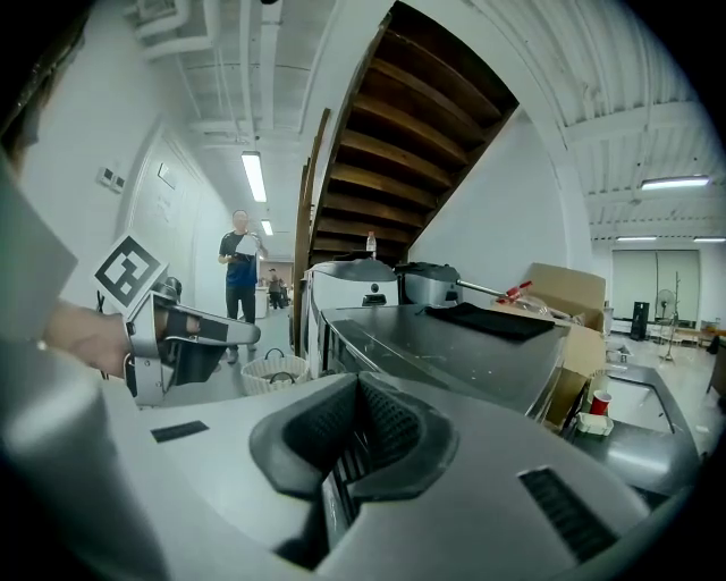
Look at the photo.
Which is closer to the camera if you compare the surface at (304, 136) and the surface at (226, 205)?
the surface at (304, 136)

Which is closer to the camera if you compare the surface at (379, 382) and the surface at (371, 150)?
the surface at (379, 382)

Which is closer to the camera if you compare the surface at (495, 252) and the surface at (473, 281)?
the surface at (495, 252)

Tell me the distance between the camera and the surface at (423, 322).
0.43 m

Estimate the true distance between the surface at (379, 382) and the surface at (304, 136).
2.36 m

